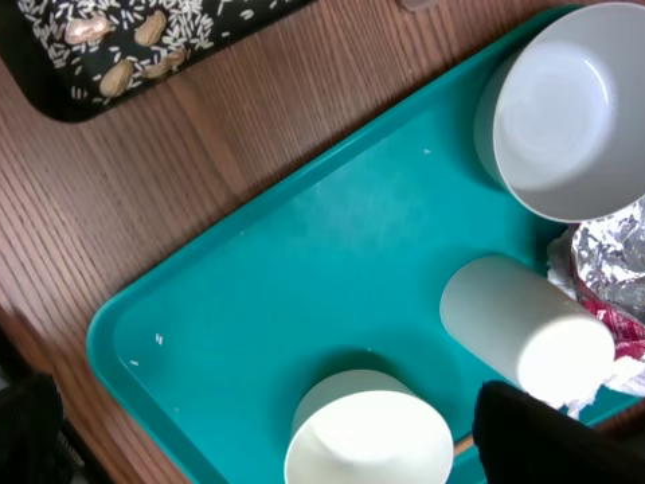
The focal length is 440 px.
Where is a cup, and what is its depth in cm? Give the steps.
Pixel: (511, 316)
Edges: (497, 372), (557, 289)
Span in pixels = √((557 − 497)² + (372 − 289)²) = 102 px
Actual span ≈ 6.1 cm
Distance = focal length × actual span ÷ span in pixels = 440 × 6.1 ÷ 102 = 26.3 cm
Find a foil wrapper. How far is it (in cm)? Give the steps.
Pixel: (633, 246)
Edges: (634, 205), (634, 356)
Span in pixels = 356 − 205 = 151 px
Actual span ≈ 9.9 cm
Distance = focal length × actual span ÷ span in pixels = 440 × 9.9 ÷ 151 = 28.8 cm
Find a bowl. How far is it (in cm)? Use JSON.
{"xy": [587, 108], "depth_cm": 28.6}
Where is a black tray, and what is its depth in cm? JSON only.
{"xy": [59, 82], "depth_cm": 26.5}
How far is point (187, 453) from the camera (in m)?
0.343
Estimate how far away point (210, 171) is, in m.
0.290
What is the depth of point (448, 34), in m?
0.276
